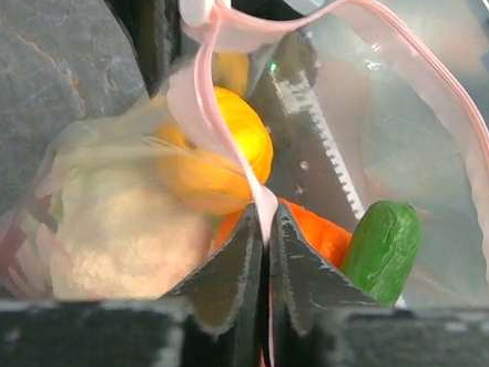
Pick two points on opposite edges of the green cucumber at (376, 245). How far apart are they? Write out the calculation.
True span: about 3.0 cm
Endpoints: (353, 234), (414, 263)
Span in the image = sqrt((414 - 353)^2 + (263 - 234)^2) = 68 px
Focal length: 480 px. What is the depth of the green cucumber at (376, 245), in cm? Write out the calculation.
Distance from the camera = focal length * true span / span in the image = 480 * 3.0 / 68 = 21.2 cm
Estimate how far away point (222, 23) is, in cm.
15.7
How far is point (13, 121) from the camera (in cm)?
43.0
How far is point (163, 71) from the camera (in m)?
0.167
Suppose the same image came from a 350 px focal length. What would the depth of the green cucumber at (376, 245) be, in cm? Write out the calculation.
Distance from the camera = focal length * true span / span in the image = 350 * 3.0 / 68 = 15.4 cm
